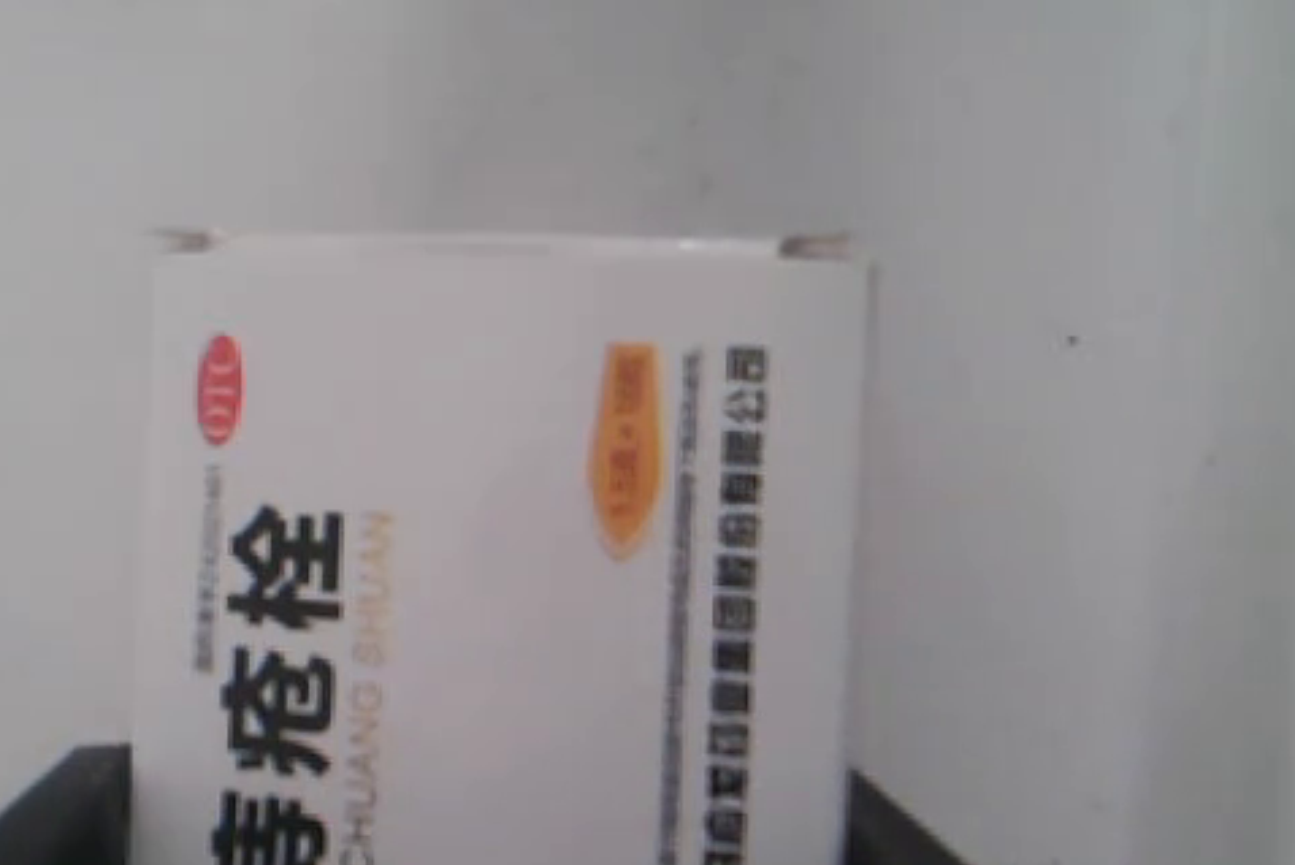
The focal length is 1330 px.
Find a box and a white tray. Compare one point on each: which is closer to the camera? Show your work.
Box: pixel (502, 505), depth ~ 10.7 cm
White tray: pixel (1055, 104), depth ~ 16.4 cm
Compare the depths: 10.7 < 16.4
Answer: box
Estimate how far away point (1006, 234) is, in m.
0.164
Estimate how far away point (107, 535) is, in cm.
17.0
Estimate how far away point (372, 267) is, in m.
0.110
